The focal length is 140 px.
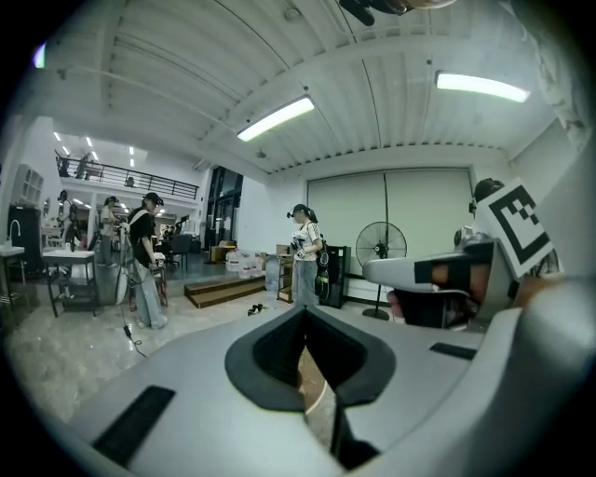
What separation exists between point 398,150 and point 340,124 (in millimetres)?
1223

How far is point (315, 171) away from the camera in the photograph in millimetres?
2946

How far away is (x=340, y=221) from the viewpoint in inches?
113.59

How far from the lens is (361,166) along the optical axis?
2.427 meters

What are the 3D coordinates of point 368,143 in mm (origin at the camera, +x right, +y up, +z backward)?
(1201, 1729, -2106)

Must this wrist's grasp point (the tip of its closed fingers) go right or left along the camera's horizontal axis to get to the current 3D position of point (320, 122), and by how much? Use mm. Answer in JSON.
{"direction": "right", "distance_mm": 288}

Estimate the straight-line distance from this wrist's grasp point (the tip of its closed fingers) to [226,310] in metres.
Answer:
2.275

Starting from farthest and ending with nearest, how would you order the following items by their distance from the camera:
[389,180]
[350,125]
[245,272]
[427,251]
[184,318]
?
[245,272]
[389,180]
[427,251]
[350,125]
[184,318]

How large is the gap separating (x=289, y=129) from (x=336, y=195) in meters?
1.616

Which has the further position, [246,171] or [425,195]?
[246,171]

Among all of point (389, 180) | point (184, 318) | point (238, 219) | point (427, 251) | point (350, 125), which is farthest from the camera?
point (238, 219)

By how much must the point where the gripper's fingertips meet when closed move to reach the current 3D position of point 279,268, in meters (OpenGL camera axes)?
(-0.386, -0.470, -2.360)

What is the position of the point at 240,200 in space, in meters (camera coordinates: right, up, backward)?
(-1.973, 1.267, -4.334)

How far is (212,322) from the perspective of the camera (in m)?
1.451

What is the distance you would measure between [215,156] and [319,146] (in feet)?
6.769

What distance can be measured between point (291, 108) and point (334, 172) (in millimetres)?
1787

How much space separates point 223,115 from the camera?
1.544 metres

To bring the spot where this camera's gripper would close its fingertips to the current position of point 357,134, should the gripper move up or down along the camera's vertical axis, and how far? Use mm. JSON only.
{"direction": "up", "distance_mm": 1790}

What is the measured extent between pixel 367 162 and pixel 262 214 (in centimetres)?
284.8

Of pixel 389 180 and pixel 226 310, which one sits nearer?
pixel 226 310

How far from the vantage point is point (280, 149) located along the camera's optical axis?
2.509m

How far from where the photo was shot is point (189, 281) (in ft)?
7.045

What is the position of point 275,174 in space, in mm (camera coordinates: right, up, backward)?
(-686, 1719, -3522)

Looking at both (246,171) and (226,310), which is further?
(246,171)

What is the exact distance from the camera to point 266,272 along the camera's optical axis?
283.7cm

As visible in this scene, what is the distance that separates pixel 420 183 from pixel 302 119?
2355 millimetres

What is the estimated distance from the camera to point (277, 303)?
2296mm
